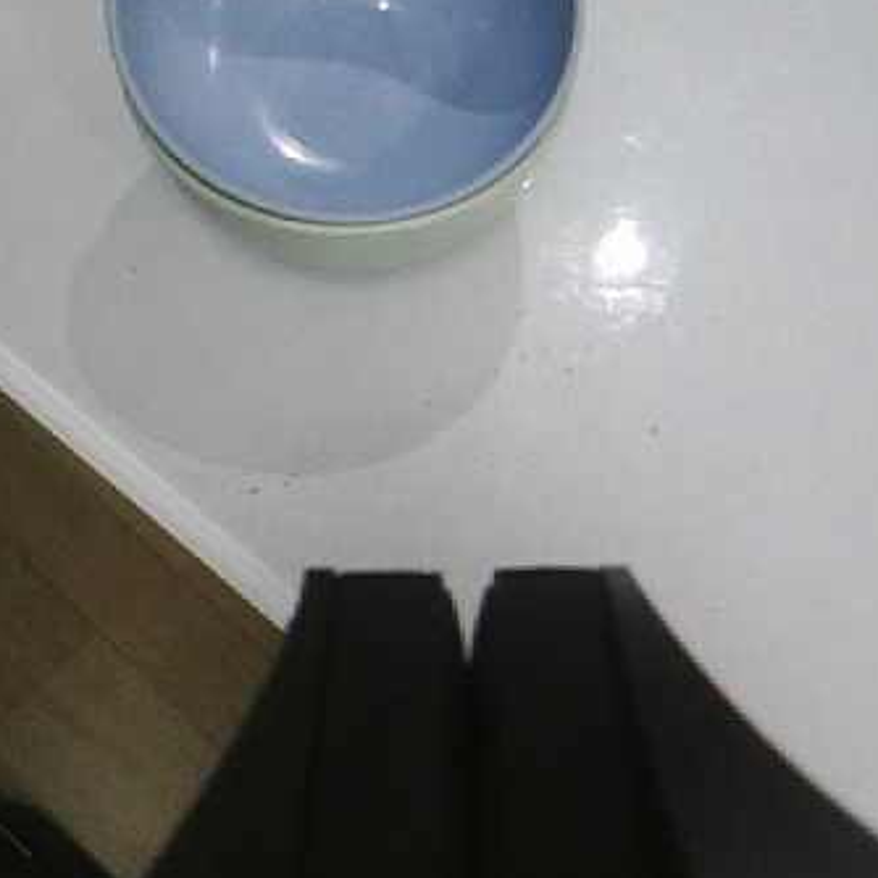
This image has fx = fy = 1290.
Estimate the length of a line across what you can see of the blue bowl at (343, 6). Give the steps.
Actual size ≈ 13.4 cm
Edge pixels: (109, 10), (577, 10)
Apparent size = 577 - 109 = 468 px
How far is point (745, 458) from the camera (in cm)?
38.4
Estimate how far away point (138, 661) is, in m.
1.103
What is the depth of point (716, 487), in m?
0.379
